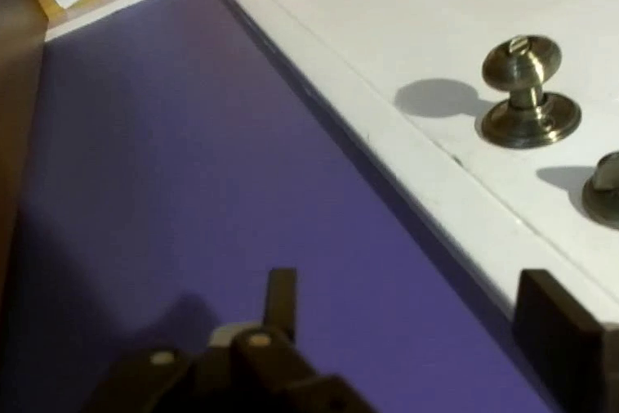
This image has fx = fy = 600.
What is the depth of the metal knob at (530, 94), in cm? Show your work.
Real size: about 7.5 cm
Edge pixels: (530, 35), (530, 147)
Size in pixels = 147 - 35 = 112 px
Depth = focal length * real size / size in pixels = 600 * 7.5 / 112 = 40.2 cm
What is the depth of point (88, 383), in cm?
37.9
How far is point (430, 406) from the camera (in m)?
0.291
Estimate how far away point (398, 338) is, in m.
0.326
